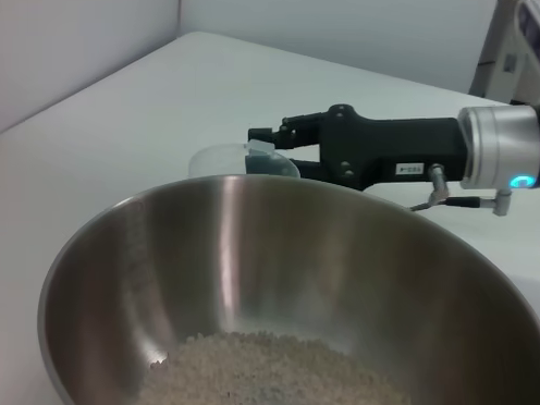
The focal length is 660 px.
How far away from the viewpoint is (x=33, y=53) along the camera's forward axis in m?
0.578

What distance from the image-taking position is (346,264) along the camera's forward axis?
15.17 inches

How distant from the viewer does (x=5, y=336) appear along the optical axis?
370mm

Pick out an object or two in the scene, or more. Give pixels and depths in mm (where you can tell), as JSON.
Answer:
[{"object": "cup", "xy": [226, 160]}, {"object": "rice", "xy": [273, 393], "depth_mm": 357}]

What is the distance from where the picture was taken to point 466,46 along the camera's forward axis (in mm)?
812

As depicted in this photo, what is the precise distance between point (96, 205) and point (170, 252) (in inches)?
5.92

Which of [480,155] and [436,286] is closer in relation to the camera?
[436,286]

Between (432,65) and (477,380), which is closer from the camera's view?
(477,380)

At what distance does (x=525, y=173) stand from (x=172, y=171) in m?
0.271

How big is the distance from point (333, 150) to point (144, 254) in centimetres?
15.4

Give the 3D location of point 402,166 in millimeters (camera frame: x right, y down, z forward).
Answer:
(85, -24, 434)

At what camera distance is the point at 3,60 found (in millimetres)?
543

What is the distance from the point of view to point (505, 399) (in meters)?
0.297

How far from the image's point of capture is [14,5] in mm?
536

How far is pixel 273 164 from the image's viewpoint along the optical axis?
1.477ft

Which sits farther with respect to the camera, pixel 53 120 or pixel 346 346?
pixel 53 120

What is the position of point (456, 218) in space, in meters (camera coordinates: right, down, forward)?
(0.149, 0.013, 0.540)

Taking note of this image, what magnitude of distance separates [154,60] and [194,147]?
209 millimetres
